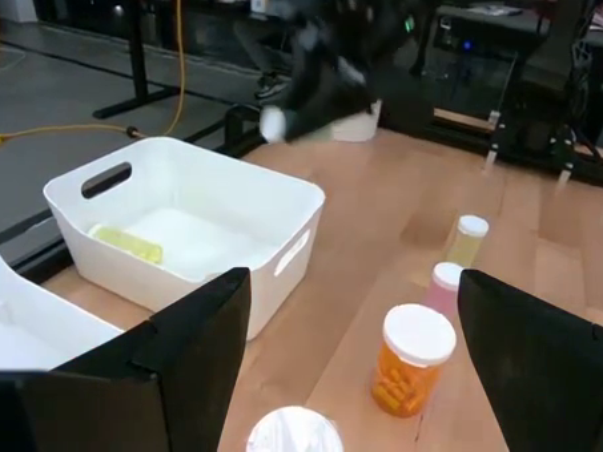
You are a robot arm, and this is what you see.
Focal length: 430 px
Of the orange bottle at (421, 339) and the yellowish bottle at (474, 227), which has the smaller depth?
the orange bottle

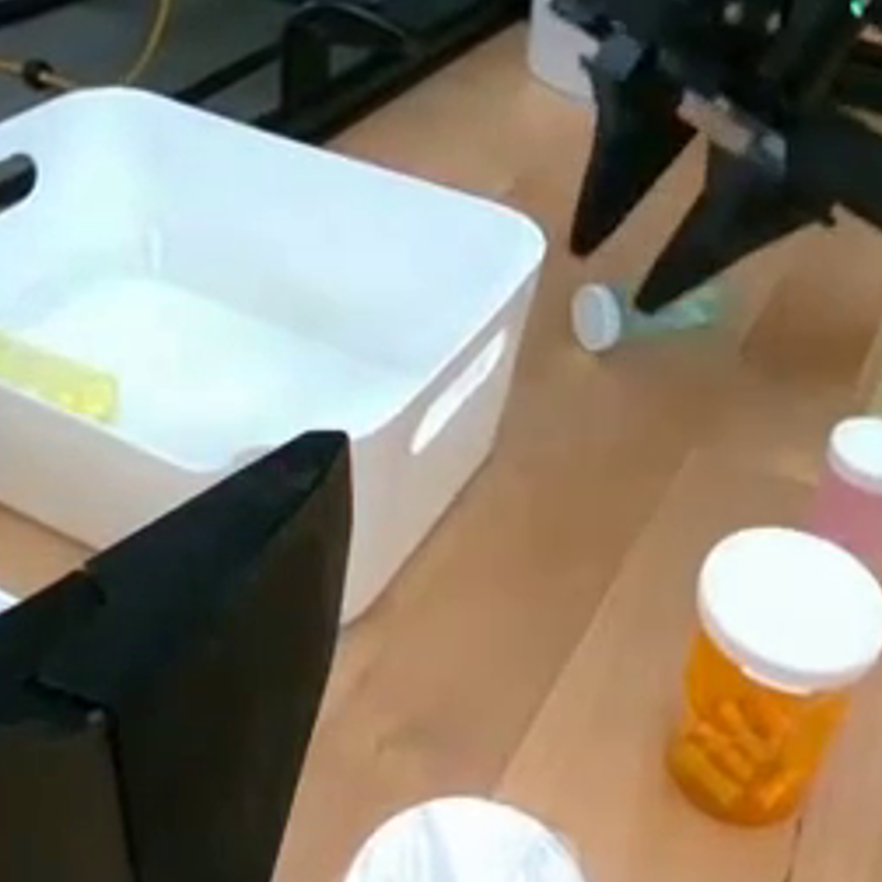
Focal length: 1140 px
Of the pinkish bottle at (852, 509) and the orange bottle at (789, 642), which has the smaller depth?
the orange bottle

